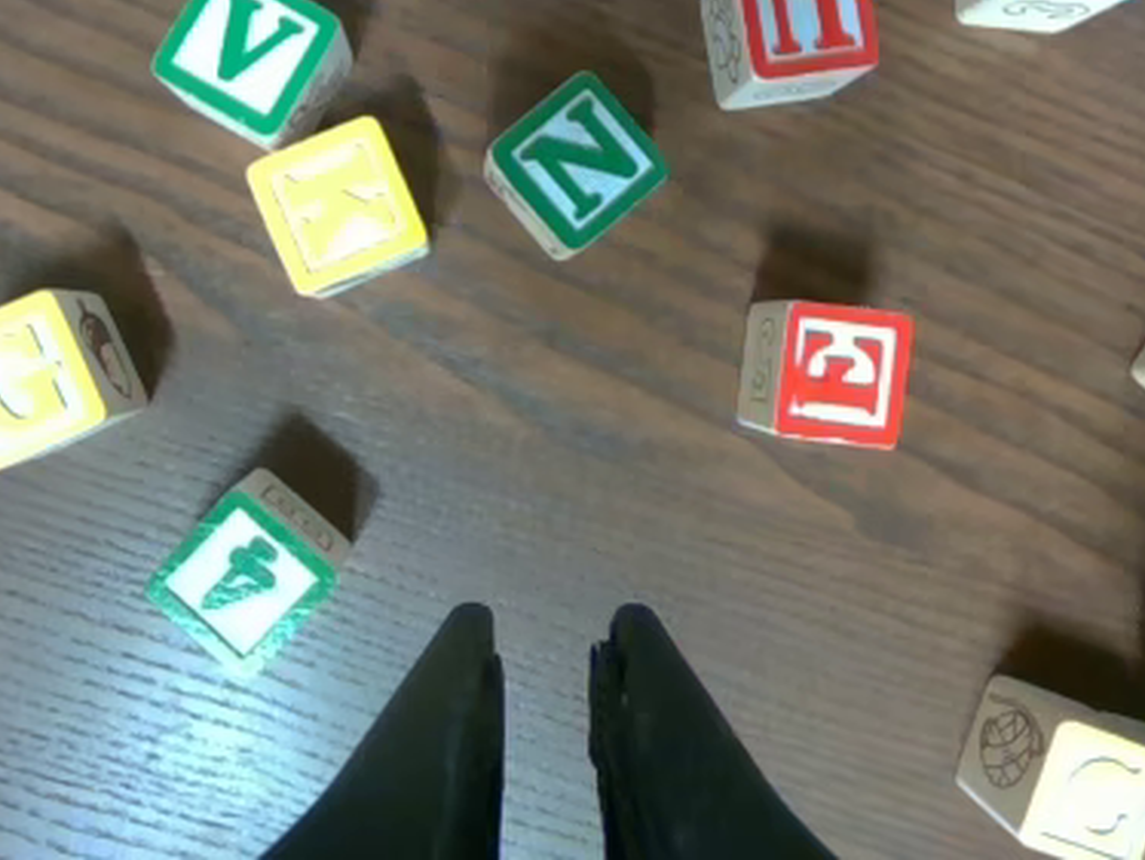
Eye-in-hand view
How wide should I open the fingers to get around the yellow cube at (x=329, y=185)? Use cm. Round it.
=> 3 centimetres
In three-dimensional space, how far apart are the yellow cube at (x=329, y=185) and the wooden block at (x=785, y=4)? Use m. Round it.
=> 0.11 metres
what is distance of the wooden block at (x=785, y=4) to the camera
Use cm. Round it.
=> 22 centimetres
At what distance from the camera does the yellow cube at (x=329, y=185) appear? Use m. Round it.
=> 0.21 metres
